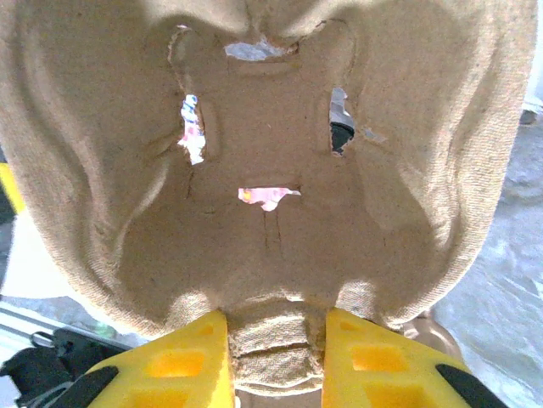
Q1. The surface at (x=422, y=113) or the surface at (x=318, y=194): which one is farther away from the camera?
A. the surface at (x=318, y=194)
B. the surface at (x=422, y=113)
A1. A

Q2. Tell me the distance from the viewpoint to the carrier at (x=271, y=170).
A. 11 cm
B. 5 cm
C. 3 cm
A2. A

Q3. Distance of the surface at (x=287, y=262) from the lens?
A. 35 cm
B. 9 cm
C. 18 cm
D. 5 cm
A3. B

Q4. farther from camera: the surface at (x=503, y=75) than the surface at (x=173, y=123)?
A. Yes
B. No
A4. B

